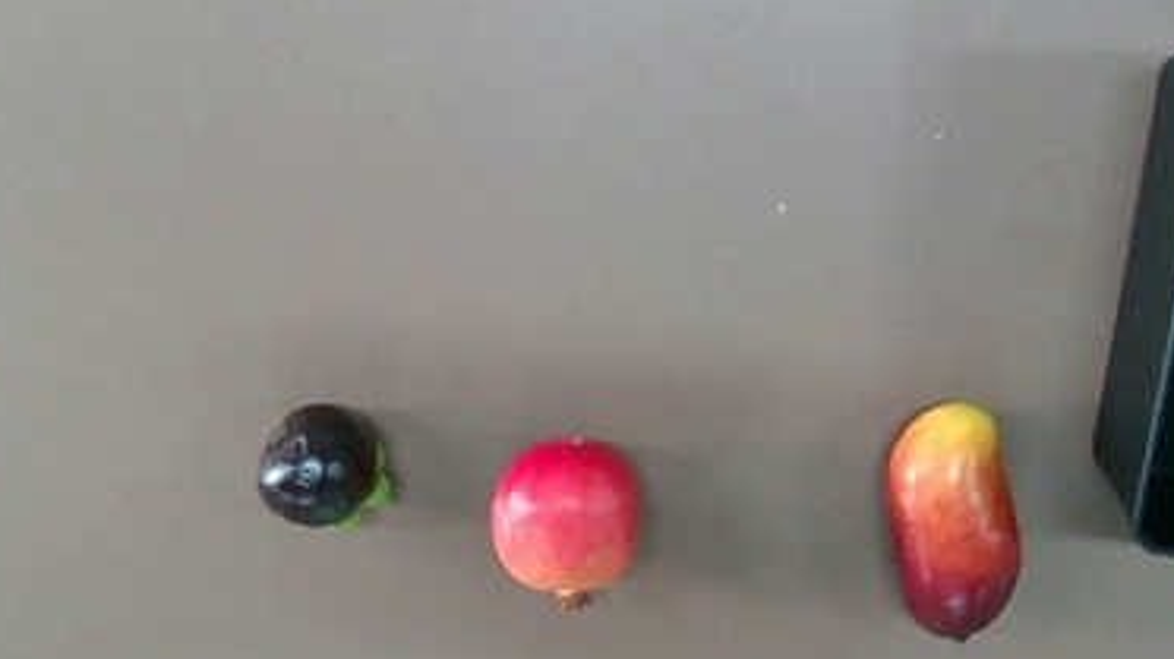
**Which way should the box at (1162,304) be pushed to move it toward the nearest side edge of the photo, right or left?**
right

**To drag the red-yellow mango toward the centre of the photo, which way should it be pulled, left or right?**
left

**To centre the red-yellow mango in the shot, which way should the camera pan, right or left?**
right

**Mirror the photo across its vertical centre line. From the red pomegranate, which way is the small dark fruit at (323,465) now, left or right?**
right

